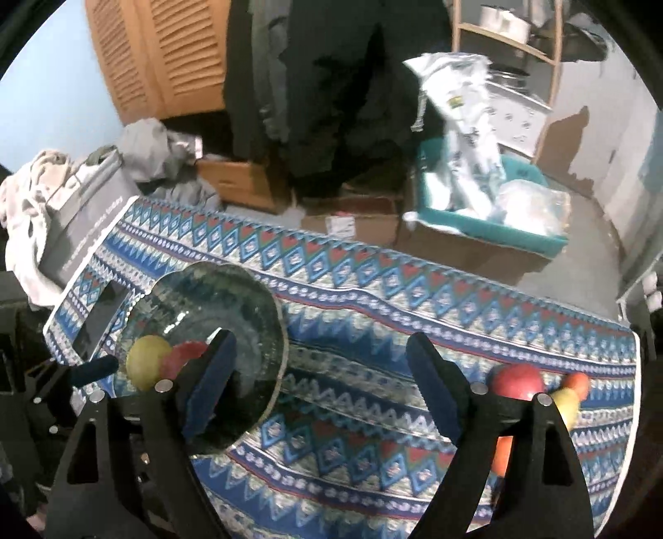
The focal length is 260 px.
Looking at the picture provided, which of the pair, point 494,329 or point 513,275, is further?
point 513,275

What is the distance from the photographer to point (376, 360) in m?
0.25

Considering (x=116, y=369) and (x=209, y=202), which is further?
(x=209, y=202)

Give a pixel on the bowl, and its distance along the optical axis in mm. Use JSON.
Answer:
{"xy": [235, 302], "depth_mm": 298}

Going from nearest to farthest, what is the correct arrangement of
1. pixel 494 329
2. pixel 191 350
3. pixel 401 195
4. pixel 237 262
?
pixel 191 350, pixel 494 329, pixel 237 262, pixel 401 195

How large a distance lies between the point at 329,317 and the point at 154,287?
9.62 inches

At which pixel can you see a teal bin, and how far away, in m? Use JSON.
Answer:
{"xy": [489, 224], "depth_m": 0.384}

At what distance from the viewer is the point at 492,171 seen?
0.42 m

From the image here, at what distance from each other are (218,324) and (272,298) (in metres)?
0.10

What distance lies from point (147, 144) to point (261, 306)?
2.343ft

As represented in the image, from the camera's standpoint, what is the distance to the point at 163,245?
401 mm

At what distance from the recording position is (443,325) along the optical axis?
0.28 m

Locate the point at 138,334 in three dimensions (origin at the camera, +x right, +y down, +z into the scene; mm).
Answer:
(-260, 95, 289)

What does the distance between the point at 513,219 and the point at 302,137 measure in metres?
0.46

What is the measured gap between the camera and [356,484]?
0.597ft

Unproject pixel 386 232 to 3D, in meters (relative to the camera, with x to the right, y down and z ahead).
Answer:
(0.184, -0.098, 0.690)

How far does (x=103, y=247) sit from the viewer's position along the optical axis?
1.308 feet

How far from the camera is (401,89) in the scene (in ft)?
1.30

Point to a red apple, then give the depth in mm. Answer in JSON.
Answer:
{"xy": [517, 381], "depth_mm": 183}

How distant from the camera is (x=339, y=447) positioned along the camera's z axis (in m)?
0.20
